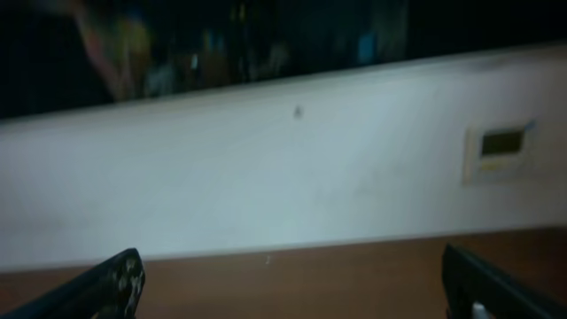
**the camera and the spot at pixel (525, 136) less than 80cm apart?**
yes

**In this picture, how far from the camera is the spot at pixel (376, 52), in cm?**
55.4cm

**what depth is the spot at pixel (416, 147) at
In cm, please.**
62.0cm

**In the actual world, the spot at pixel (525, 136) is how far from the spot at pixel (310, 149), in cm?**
44.2cm

